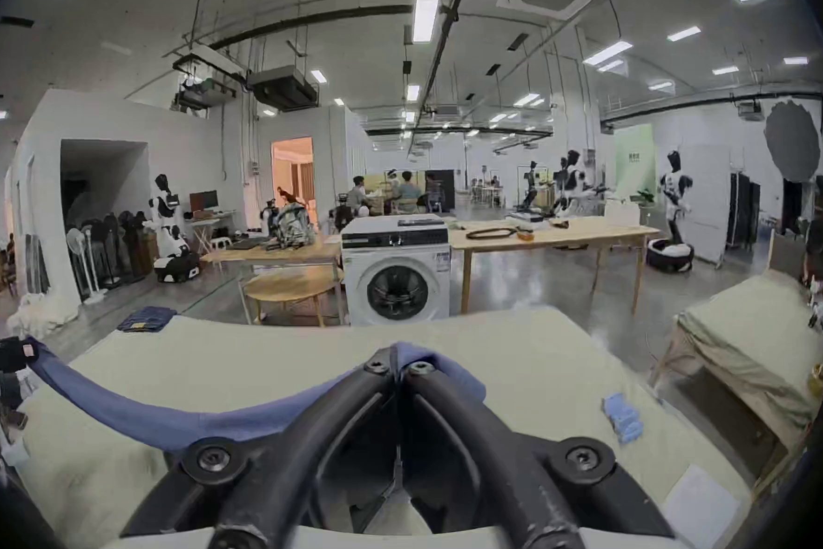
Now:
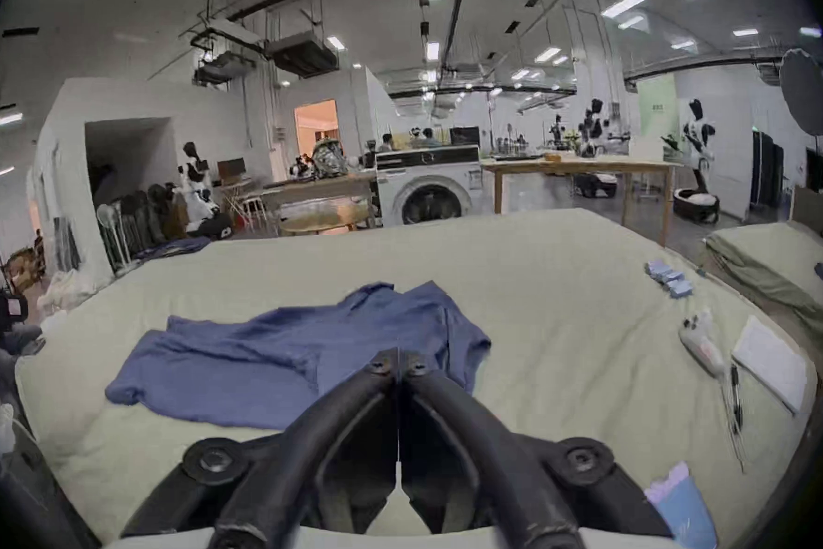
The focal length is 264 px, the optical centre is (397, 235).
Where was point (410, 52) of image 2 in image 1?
[391, 90]
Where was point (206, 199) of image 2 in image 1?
[175, 236]
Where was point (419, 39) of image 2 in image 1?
[400, 77]
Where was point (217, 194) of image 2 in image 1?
[187, 230]
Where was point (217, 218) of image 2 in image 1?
[185, 256]
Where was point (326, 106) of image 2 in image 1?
[303, 142]
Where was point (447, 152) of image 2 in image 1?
[416, 232]
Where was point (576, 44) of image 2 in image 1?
[555, 89]
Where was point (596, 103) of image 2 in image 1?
[572, 154]
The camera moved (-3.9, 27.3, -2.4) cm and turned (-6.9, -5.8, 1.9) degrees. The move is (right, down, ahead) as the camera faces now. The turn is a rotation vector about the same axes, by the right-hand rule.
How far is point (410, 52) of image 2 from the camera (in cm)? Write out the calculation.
Same point in image 1: (391, 90)
Lens distortion: too large to triangulate
Depth ≈ 759.3 cm
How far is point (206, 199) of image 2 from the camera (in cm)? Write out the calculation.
Same point in image 1: (175, 236)
Lens distortion: too large to triangulate
Depth ≈ 330.1 cm
